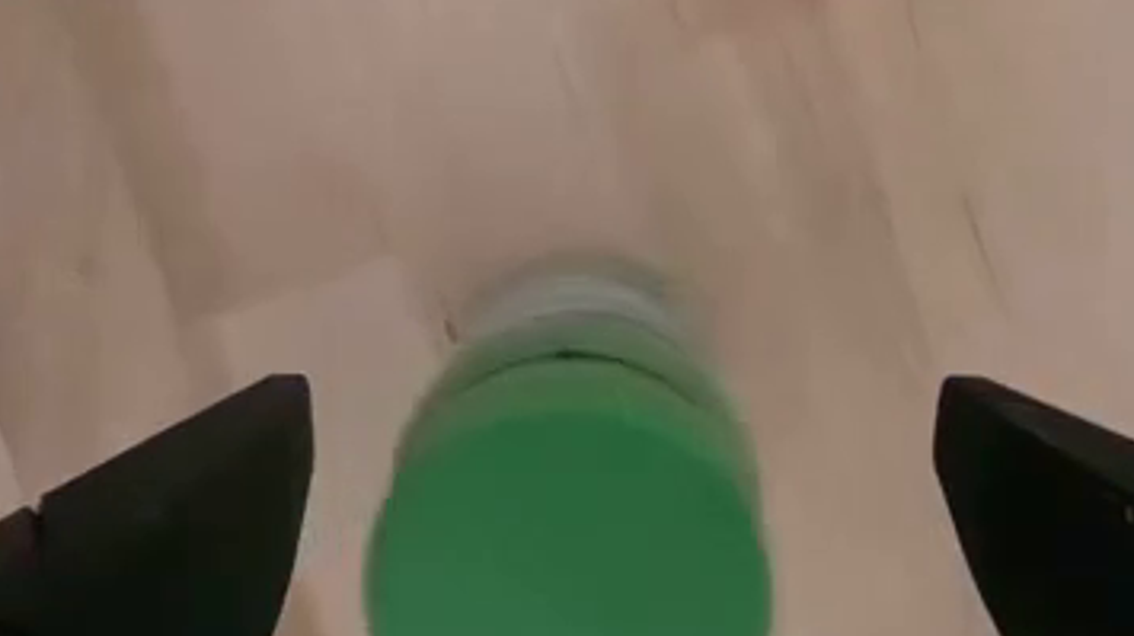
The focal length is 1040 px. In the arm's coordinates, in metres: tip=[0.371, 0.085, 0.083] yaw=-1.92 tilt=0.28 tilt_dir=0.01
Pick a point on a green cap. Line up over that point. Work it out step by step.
Green cap: at (570, 567)
Going straight down, the gripper lands at: (639, 414)
Gap right in the image: about -0.007 m
Gap up in the image: about -0.014 m
Image right, in the arm's axes = (cos(yaw), sin(yaw)) = (cos(-1.92), sin(-1.92)) = (-0.342, -0.940)
Image up, in the arm's axes = (-sin(yaw), cos(yaw)) = (0.940, -0.342)
Move = gap right * image right + gap up * image up = -0.007 * (-0.342, -0.940) + (-0.014) * (0.940, -0.342) = (-0.011, 0.011) m
Goal = tip + move = (0.371, 0.085) + (-0.011, 0.011) = (0.360, 0.096) m
Distance to move = sqrt((-0.011)^2 + 0.011^2) = 0.016 m
Lined up before moving (within 0.02 m)? 0.016 < 0.02, so yes
